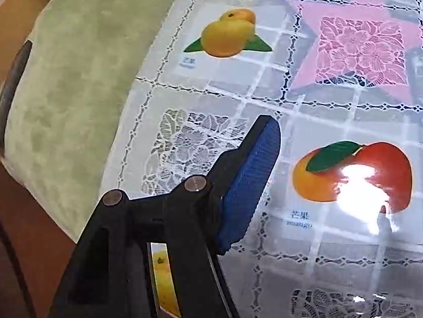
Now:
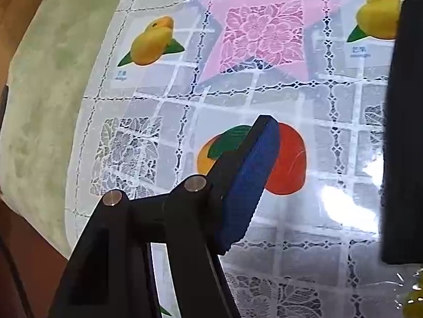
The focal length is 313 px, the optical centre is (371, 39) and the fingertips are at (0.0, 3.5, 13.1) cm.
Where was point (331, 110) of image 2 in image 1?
out of view
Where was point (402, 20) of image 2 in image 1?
out of view
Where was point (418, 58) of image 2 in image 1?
out of view
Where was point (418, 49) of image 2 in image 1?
out of view
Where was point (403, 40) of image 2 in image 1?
out of view
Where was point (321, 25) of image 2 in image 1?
[420, 52]
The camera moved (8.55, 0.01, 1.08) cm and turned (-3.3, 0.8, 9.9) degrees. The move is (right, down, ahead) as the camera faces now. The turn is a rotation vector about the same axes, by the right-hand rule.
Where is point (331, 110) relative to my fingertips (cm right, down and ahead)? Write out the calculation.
Match in image 1: out of view, so can't triangulate
Depth: about 22.3 cm
Right of the camera: about -2.9 cm
Down from the camera: about 5.2 cm
From the fingertips = (right, down, depth) - fingertips = (-2.9, 5.2, 22.3) - (0.0, 3.5, 13.1) = (-2.9, 1.7, 9.2) cm
Would the fingertips close on that exact spot? no
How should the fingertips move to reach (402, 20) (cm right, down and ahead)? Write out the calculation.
Match in image 1: out of view, so can't triangulate
Depth: about 23.2 cm
Right of the camera = (x - centre x) * depth / focal length = (402 - 371) * 23.2 / 313 = 2.3 cm
Down from the camera = (y - centre y) * depth / focal length = (20 - 39) * 23.2 / 313 = -1.4 cm
From the fingertips = (right, down, depth) - fingertips = (2.3, -1.4, 23.2) - (0.0, 3.5, 13.1) = (2.3, -4.9, 10.1) cm
Would the fingertips close on that exact spot? no
